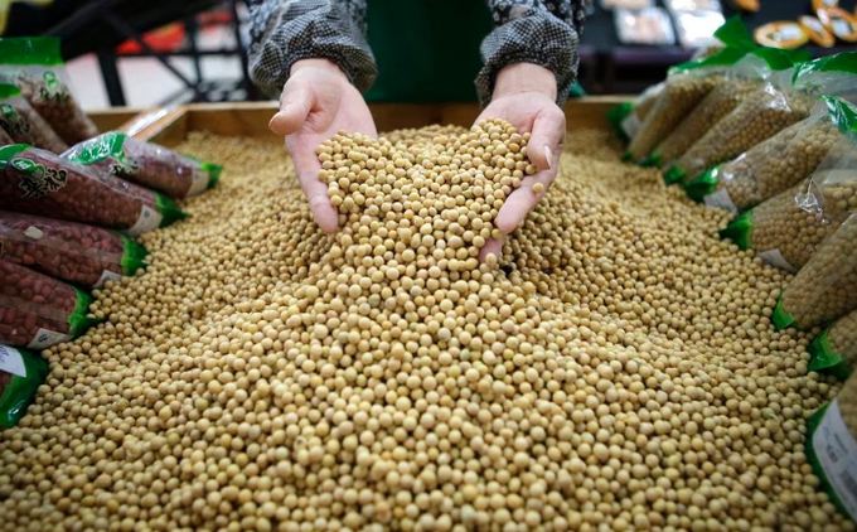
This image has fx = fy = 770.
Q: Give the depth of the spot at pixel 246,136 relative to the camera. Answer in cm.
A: 109.6 cm
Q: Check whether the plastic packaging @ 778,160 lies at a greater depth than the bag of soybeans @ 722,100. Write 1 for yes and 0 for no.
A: 0
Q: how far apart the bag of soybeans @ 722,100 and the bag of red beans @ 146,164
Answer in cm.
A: 63.7 cm
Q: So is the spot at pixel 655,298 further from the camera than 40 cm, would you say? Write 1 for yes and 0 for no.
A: 1
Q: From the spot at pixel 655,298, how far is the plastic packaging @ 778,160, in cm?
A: 19.2 cm
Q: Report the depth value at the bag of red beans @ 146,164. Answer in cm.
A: 81.2 cm
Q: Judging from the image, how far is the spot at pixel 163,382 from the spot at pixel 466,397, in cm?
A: 24.3 cm
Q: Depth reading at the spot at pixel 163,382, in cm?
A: 61.5 cm
